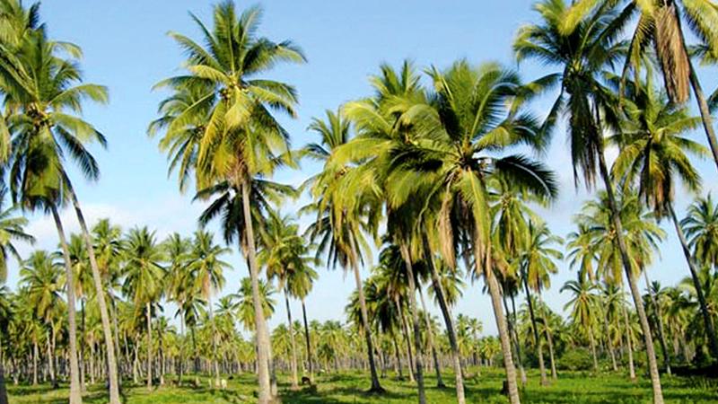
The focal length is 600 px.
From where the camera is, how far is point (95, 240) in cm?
4656

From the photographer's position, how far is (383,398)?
32.3 meters

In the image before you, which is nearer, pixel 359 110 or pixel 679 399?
pixel 359 110

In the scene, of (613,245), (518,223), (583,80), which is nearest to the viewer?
(583,80)

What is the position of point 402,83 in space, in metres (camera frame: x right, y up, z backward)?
(1.71, 4.67, -23.64)

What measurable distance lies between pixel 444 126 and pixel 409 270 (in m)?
10.5

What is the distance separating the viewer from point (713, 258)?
145 ft

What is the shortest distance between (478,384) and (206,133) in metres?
33.3

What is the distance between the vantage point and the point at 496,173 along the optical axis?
17.1 meters

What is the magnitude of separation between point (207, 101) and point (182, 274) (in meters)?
34.4

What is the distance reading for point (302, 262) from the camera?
46.7 m

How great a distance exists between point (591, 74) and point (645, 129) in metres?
9.63

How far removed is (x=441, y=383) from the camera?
43750mm

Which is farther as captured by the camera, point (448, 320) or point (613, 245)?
point (613, 245)

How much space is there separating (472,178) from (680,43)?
5.86 metres

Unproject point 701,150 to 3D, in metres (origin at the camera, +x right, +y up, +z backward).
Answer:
(15.58, 2.35, -27.41)

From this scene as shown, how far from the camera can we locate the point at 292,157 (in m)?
26.2

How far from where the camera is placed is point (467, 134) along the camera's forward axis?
16.3 metres

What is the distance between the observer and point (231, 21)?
71.7 ft

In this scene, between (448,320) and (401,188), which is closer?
(401,188)

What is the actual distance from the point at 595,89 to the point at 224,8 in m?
13.1

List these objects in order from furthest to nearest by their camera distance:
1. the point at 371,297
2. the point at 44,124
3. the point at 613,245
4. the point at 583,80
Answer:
the point at 371,297, the point at 613,245, the point at 44,124, the point at 583,80

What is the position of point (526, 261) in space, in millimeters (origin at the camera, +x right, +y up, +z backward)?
(13044, -4651, -46938)
